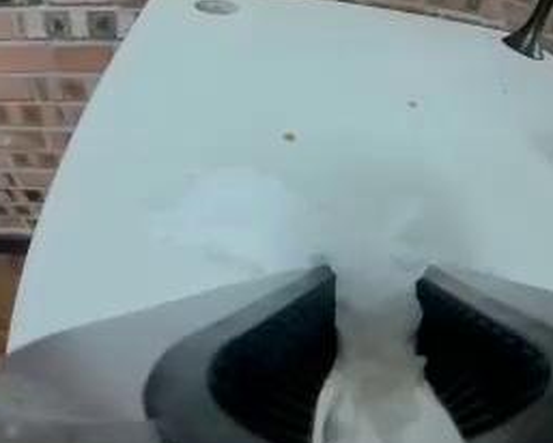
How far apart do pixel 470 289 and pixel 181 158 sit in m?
0.192

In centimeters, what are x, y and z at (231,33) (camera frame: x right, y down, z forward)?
(-6.2, -21.1, 34.0)

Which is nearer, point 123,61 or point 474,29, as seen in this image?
point 123,61

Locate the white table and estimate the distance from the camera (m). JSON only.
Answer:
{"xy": [377, 115], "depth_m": 0.273}

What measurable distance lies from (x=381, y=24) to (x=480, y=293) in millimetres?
480

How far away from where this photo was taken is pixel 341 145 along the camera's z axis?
0.805 ft

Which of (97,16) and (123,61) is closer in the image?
(123,61)

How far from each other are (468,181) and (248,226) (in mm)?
172

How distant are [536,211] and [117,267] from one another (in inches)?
11.46

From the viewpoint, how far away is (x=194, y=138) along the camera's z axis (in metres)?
0.236

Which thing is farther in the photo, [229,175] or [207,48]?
[207,48]

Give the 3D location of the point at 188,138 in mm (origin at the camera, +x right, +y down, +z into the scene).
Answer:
(-65, -56, 235)

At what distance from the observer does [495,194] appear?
22.5 centimetres

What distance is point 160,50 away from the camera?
0.301 meters

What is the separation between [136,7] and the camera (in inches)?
17.94

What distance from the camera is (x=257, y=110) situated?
262mm

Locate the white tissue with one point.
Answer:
(388, 437)

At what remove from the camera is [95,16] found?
459mm

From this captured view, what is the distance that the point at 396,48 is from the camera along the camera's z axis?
37.1 centimetres
